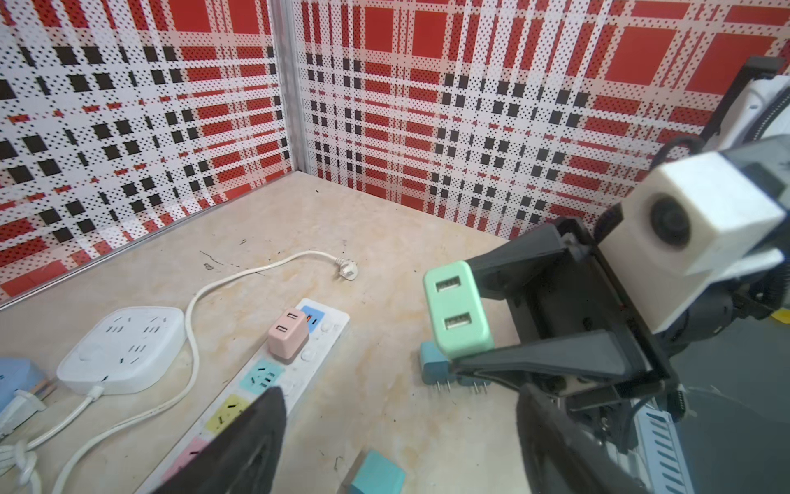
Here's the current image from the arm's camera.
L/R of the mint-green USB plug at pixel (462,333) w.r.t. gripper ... right
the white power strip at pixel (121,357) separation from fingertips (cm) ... 39.1
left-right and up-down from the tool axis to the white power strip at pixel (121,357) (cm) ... left: 31.4, down: 16.0
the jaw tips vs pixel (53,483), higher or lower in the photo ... higher
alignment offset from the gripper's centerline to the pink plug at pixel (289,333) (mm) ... left: 119, down: 130
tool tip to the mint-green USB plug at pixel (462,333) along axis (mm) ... 35
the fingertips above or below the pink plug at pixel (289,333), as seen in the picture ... below
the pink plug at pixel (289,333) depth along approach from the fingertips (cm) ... 17.0
